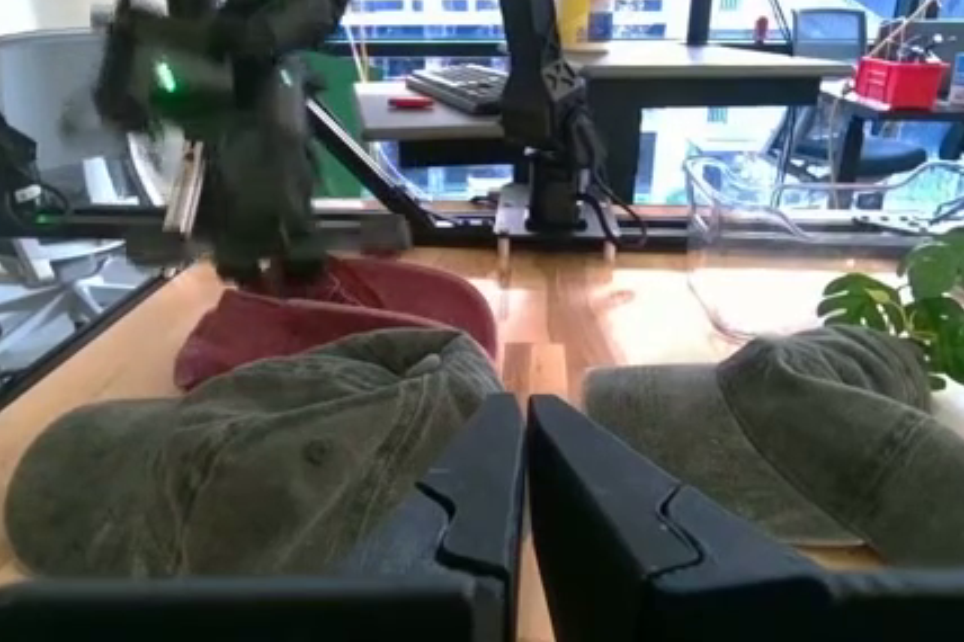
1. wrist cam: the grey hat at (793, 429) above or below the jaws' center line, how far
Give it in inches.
Down: 5 inches.
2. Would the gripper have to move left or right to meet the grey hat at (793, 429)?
Right.
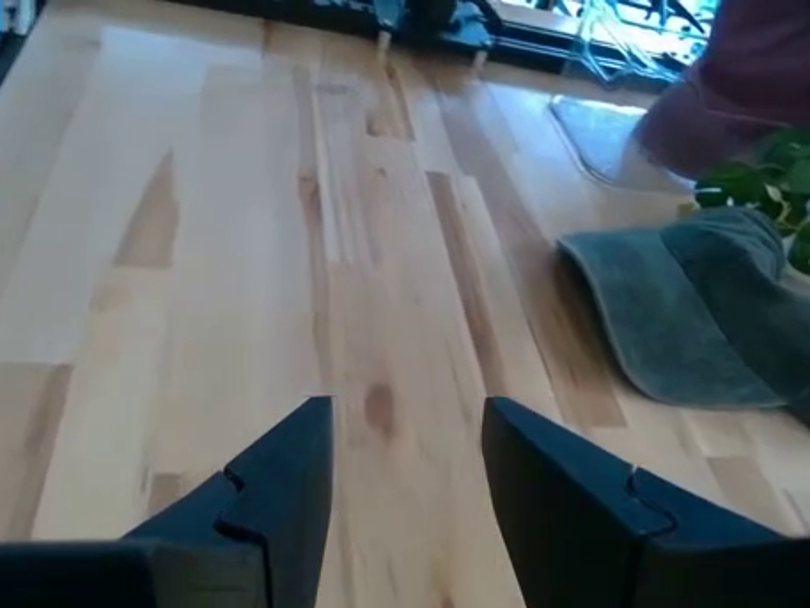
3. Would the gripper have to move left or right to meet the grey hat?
Right.
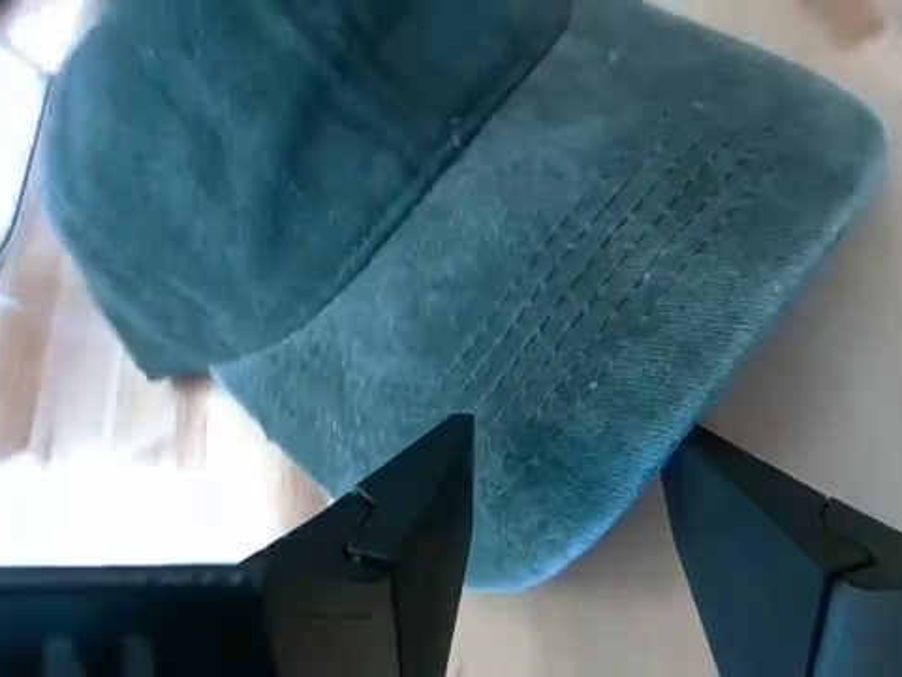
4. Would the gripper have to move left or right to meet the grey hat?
Left.
